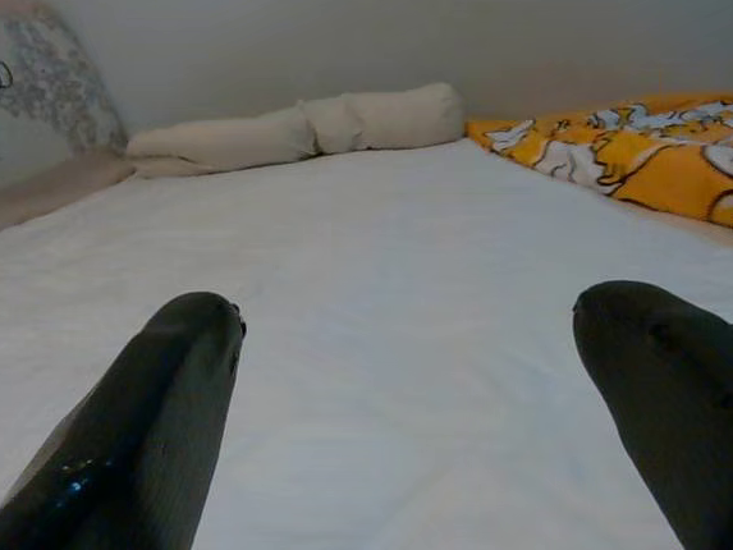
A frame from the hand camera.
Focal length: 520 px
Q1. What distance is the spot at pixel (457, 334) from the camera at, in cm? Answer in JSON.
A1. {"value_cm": 44.1}

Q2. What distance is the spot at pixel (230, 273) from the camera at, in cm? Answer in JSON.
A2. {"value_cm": 64.6}

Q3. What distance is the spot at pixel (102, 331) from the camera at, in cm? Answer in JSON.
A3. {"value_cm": 54.2}

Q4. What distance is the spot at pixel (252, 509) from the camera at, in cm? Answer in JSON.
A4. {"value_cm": 29.8}

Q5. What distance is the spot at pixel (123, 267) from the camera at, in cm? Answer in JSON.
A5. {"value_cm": 72.5}

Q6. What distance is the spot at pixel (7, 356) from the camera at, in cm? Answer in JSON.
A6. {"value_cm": 52.3}

